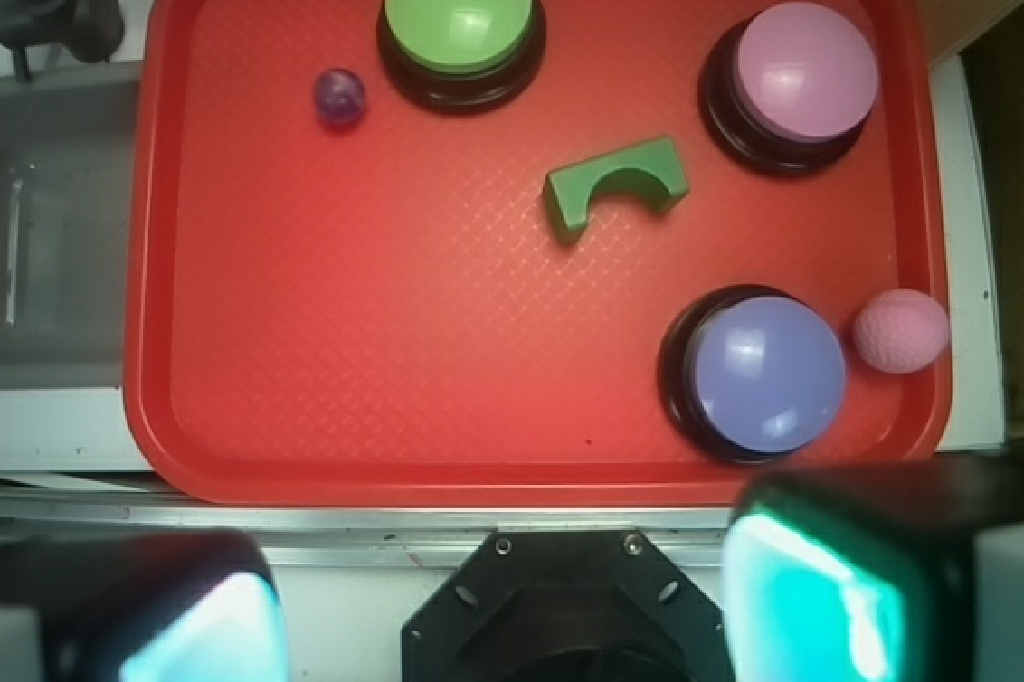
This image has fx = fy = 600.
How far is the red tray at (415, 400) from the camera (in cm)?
30.9
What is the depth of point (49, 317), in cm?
30.2
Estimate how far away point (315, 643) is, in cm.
29.1
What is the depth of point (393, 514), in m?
0.295
